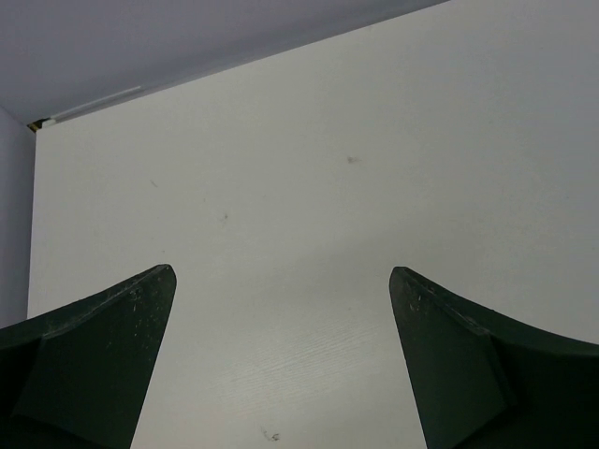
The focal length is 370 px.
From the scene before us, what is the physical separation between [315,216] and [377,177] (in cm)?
10.0

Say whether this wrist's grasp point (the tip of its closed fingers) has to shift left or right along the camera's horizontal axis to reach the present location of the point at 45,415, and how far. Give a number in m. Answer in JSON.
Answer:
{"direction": "left", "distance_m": 0.045}

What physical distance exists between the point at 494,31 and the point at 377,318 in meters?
0.504

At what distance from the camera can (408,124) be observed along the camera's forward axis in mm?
522

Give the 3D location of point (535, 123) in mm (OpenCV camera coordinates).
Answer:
(329, -148, 495)

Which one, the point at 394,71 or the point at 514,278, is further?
the point at 394,71

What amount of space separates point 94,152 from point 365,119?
0.430m

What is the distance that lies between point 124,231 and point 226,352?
0.756 ft

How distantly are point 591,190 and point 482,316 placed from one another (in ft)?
1.573

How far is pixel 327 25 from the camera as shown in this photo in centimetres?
64.6

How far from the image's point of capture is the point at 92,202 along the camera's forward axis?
540 millimetres

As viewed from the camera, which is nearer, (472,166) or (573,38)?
(472,166)

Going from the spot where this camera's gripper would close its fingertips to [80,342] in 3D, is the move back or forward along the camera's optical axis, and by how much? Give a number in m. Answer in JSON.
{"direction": "back", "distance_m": 0.064}

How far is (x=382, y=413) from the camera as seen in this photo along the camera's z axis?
1.218 ft

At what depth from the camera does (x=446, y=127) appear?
1.677ft

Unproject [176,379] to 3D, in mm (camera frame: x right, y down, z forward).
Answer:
(-136, 169, 414)

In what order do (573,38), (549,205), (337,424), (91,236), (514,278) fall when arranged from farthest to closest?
(573,38), (91,236), (549,205), (514,278), (337,424)

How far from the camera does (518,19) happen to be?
582 mm

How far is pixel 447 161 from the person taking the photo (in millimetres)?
488

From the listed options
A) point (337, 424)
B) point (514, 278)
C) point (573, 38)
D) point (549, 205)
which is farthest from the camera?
point (573, 38)

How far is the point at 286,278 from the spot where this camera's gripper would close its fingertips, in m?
0.302

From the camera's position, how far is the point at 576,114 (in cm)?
49.2

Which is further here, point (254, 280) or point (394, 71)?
point (394, 71)

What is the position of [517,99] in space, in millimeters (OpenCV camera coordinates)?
(316, -187, 516)

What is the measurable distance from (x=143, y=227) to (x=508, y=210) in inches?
18.84

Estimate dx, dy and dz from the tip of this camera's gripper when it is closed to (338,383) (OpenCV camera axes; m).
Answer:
(0.051, 0.147, 0.240)

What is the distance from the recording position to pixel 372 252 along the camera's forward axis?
0.448 meters
